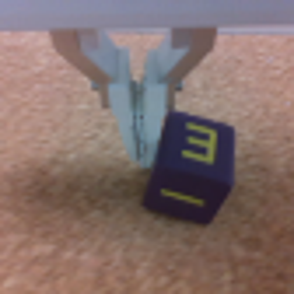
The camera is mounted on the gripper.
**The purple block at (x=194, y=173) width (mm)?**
approx. 32 mm

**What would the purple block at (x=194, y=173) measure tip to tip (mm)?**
approx. 45 mm

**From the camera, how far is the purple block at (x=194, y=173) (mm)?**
approx. 152 mm

